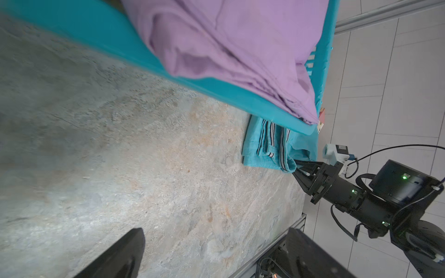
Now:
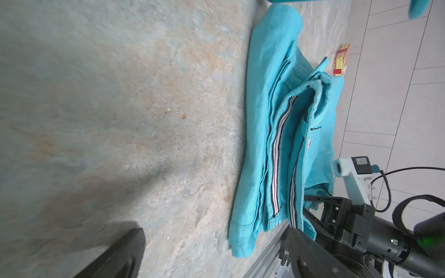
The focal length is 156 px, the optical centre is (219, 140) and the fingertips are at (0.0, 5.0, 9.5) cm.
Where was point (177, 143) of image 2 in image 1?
[183, 184]
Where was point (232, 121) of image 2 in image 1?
[217, 171]
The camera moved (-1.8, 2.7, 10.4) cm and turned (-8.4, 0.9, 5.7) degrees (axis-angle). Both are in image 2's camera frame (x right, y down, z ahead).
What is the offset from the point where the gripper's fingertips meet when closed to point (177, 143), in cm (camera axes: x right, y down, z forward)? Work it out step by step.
Match in image 1: (183, 184)
Lens distortion: small, but non-square pixels can throw off triangulation
Estimated depth ≈ 10.7 cm
Right of the camera = (x - centre x) * depth / focal length = (177 - 219) * 10.7 / 156 = -2.9 cm
Down from the camera = (y - centre y) * depth / focal length = (143 - 140) * 10.7 / 156 = 0.2 cm
Offset = (right, down, depth) - fingertips = (-2.9, 0.2, 10.7) - (0.0, 5.0, 9.5) = (-2.9, -4.8, 1.2) cm
Between the fingers? no
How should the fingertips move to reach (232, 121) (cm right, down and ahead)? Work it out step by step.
Match in image 1: (217, 171)
Lens distortion: small, but non-square pixels can throw off triangulation
Estimated depth ≈ 14.4 cm
Right of the camera = (x - centre x) * depth / focal length = (232 - 219) * 14.4 / 156 = 1.2 cm
Down from the camera = (y - centre y) * depth / focal length = (121 - 140) * 14.4 / 156 = -1.8 cm
Offset = (right, down, depth) - fingertips = (1.2, -1.8, 14.4) - (0.0, 5.0, 9.5) = (1.2, -6.8, 4.9) cm
Between the fingers? no
